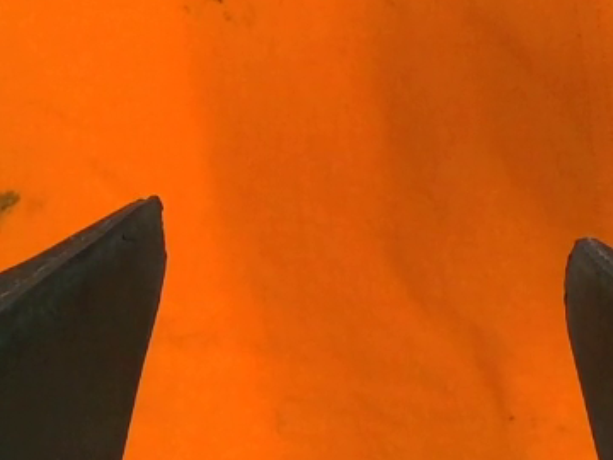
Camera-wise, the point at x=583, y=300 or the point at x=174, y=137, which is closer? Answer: the point at x=583, y=300
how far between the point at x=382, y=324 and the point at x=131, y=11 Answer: roughly 16.2 cm
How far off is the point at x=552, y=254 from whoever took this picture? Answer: roughly 24.6 cm
